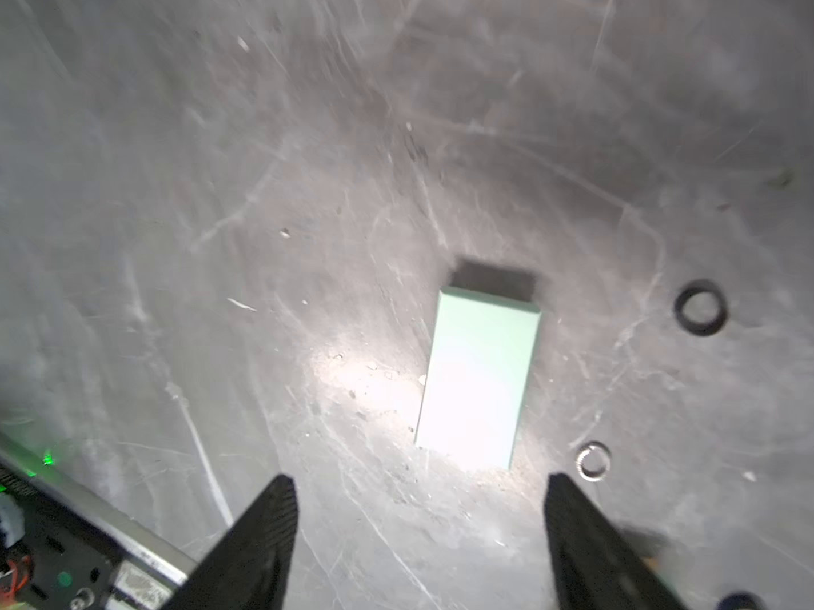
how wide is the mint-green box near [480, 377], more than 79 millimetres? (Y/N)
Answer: N
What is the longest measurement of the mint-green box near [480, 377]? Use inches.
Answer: About 3.3 inches
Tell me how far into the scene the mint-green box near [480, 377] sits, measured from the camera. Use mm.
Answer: About 195 millimetres
